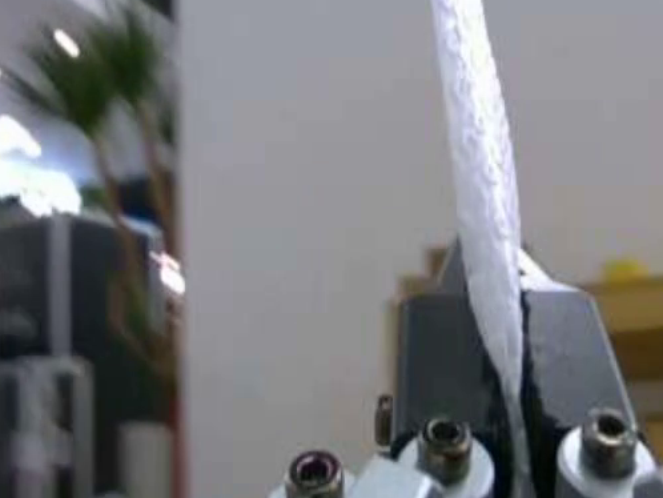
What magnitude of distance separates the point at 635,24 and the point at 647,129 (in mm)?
262

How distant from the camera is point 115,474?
3012mm

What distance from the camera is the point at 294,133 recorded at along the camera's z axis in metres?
2.478

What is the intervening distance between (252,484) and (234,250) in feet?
2.177

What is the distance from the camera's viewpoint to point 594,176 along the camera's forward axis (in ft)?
6.643

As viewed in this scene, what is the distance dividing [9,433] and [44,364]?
0.242 m

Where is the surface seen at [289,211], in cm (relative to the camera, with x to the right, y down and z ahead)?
(-14.2, -10.7, 246.8)

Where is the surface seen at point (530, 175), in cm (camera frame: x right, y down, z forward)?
(67.0, -18.8, 209.8)

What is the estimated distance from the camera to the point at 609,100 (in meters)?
2.013

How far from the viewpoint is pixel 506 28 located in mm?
2176

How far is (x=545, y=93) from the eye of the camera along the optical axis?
2.112m

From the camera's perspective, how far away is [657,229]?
192.4cm

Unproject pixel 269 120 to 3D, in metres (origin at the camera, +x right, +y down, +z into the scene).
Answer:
(-0.219, -0.366, 2.530)

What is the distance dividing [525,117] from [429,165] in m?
0.349

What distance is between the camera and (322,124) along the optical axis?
7.967ft

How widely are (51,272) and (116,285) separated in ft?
1.067

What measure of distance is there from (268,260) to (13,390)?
1113 millimetres

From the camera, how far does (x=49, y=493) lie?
2.690m
